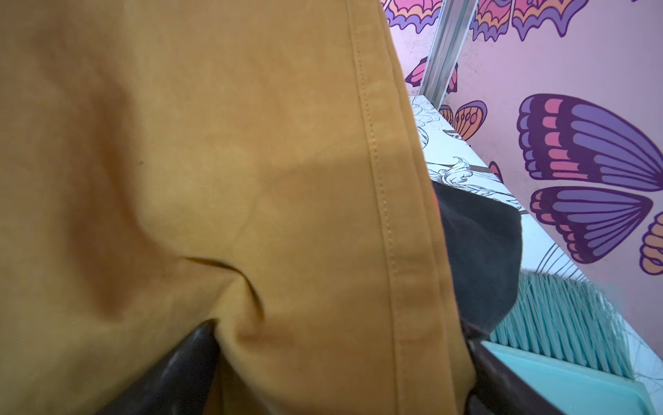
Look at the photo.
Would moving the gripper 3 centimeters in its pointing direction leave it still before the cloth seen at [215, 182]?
no
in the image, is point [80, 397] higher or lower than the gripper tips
lower
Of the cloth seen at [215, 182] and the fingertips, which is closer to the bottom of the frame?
the fingertips
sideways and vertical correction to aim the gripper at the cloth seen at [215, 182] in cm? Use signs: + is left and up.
(+4.2, +5.6)
